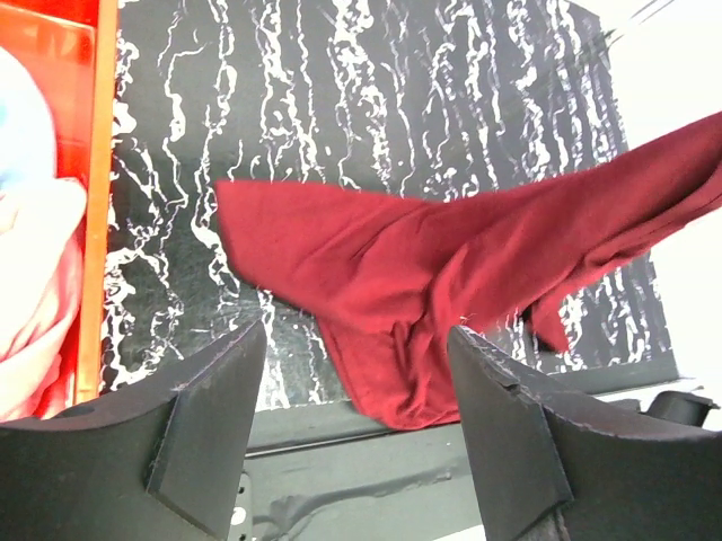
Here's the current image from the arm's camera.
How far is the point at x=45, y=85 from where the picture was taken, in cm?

39.3

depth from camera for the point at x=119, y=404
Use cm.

7.6

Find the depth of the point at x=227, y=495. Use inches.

4.3

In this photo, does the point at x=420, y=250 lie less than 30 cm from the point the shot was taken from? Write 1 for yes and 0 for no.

0

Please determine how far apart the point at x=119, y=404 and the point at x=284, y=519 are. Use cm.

40.5

